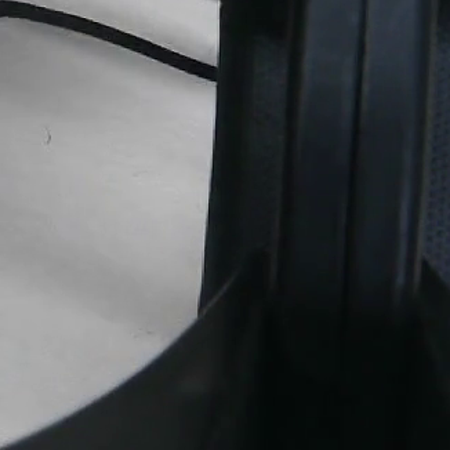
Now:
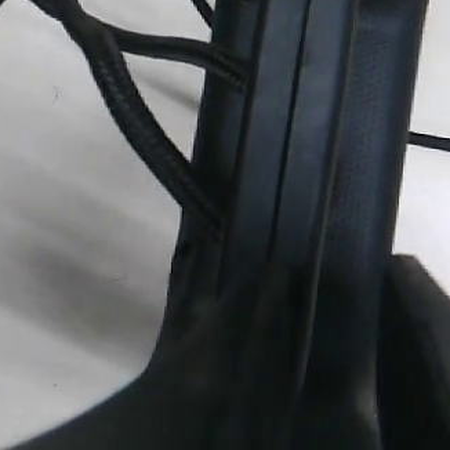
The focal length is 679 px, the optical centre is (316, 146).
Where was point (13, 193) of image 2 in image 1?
[8, 244]
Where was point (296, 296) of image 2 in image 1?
on the gripper
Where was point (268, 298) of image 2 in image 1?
on the gripper
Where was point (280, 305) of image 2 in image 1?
on the gripper
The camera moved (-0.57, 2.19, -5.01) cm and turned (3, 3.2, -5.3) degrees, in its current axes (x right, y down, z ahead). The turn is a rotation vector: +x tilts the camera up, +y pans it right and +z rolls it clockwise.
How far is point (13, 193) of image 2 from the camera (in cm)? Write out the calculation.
Same point in image 1: (8, 244)
Lens distortion: small
With the camera's turn undone = (8, 244) rotated by (-3, -3.2, 5.3) degrees = (-51, 252)
Parallax in x = -51 - 13 = -64 px
Pixels from centre = -51 - 316 = -367 px
Depth = (focal length * move right - pixels from centre * move ahead) / parallax = (679 * (-0.57) - (-367) * (-5.01)) / (-64) = (-387.03 - 1838.67) / (-64) = -2225.7 / (-64) = 34.8 cm
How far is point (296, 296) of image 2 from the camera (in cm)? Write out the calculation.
Same point in image 1: it moves with the camera, so can't triangulate
Estimated depth ~ 10.8 cm
